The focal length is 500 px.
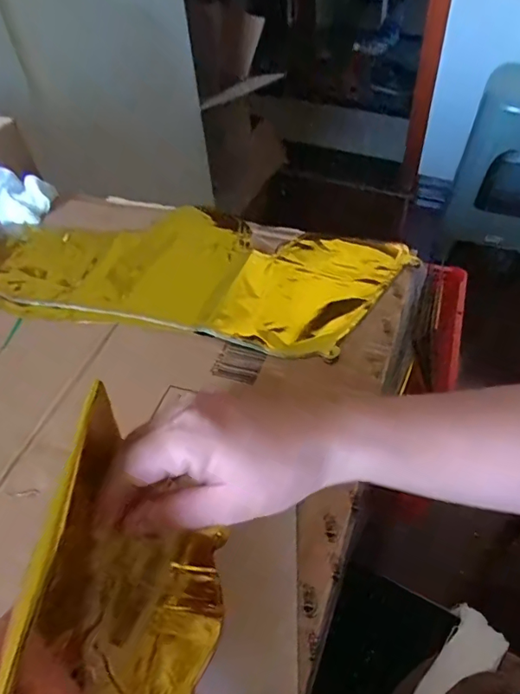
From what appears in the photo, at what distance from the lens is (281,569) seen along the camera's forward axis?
312 mm

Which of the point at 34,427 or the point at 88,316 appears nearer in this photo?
the point at 34,427

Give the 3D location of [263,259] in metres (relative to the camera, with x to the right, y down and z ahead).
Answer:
(0.007, -0.086, 0.530)

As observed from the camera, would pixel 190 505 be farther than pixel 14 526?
No

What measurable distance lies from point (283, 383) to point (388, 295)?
14.8 cm

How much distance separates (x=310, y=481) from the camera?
0.825 feet

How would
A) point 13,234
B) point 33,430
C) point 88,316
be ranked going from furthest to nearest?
1. point 13,234
2. point 88,316
3. point 33,430

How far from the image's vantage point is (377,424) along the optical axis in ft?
0.885

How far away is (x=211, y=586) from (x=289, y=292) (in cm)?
28.4

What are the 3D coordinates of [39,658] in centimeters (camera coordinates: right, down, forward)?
(-9.2, 13.0, 20.3)

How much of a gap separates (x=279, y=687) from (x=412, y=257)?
1.354 ft

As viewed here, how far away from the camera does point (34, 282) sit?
1.745 ft

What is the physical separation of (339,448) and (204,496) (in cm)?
7.2

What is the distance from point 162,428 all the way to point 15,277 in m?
0.366

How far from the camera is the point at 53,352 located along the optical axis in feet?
1.473

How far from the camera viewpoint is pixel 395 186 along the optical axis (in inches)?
86.13

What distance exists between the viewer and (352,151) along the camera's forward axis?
2.162 m

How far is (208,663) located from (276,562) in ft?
0.240

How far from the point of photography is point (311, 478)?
251 mm

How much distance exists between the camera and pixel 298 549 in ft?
1.048

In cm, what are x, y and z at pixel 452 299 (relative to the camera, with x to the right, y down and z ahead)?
(35.1, -8.2, 88.9)

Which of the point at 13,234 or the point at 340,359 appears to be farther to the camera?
the point at 13,234

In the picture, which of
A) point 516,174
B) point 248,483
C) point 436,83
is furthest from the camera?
point 436,83
